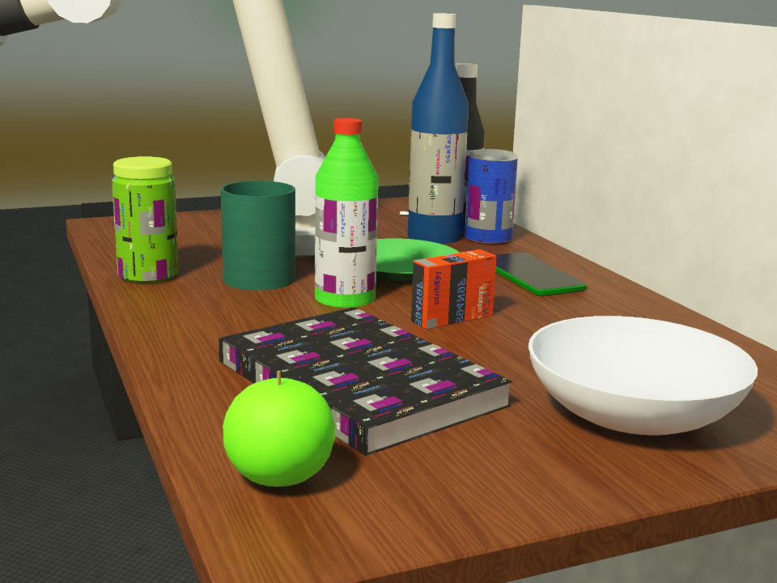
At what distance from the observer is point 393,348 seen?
2.961ft

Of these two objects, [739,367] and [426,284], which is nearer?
[739,367]

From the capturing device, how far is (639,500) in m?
0.70

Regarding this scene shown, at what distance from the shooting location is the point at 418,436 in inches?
30.94

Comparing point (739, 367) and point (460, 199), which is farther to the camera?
point (460, 199)

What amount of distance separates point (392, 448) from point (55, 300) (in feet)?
10.96

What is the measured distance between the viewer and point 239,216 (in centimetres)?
110.1

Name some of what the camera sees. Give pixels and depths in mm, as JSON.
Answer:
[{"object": "jar", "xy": [145, 219], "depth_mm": 1106}, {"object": "mug", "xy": [258, 235], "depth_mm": 1105}]

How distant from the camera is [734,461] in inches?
29.98

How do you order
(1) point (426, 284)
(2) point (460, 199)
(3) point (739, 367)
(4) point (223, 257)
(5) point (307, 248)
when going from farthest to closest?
(2) point (460, 199)
(5) point (307, 248)
(4) point (223, 257)
(1) point (426, 284)
(3) point (739, 367)

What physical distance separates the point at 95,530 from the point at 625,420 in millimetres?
1838

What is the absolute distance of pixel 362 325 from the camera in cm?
95.9

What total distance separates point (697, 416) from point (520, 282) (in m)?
0.43

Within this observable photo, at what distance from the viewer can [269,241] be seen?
111.0cm

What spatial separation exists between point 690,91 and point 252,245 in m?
0.59

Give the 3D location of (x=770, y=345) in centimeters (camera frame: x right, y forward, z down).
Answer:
(45.2, 115.6, 6.4)

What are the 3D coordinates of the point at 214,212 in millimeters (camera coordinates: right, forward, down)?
(-261, 1468, -118)

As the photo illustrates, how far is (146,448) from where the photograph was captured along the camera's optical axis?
2703mm
